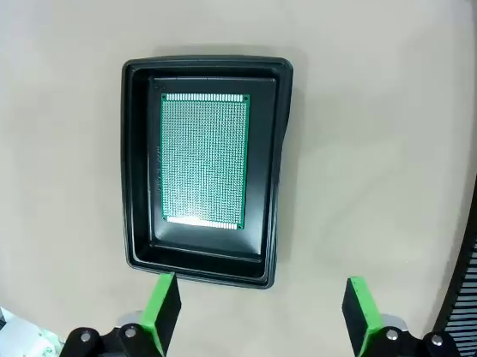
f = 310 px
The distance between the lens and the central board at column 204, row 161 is 265 mm.
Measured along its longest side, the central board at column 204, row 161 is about 120 mm.
